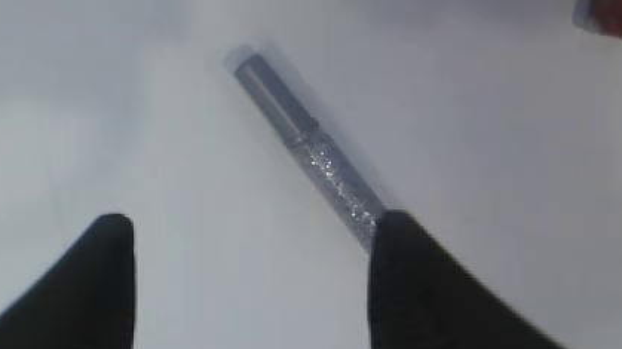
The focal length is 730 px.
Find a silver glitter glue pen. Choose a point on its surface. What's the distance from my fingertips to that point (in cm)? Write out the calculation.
Where the fingertips would meet: at (253, 263), depth ≈ 12.0 cm
Silver glitter glue pen: at (308, 149), depth ≈ 24.6 cm
Ahead = object depth - fingertip depth = 24.6 - 12.0 = 12.6 cm
Right of the fingertips ≈ 2.1 cm
Down from the fingertips ≈ -0.5 cm
Straight-line distance = √(ahead² + right² + down²) = √(12.6² + 2.1² + (-0.5)²) = 12.8 cm
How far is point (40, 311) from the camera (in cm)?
8.7
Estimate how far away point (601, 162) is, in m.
0.266
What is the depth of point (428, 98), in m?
0.259
